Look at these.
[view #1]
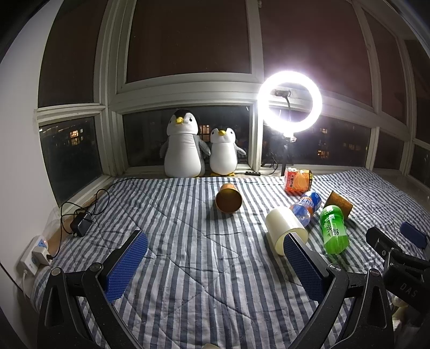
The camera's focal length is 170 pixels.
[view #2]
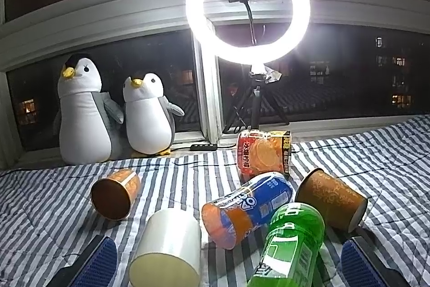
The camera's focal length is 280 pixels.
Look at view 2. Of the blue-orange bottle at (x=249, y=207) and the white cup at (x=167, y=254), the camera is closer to the white cup.
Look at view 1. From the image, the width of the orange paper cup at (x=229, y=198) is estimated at 0.075 meters.
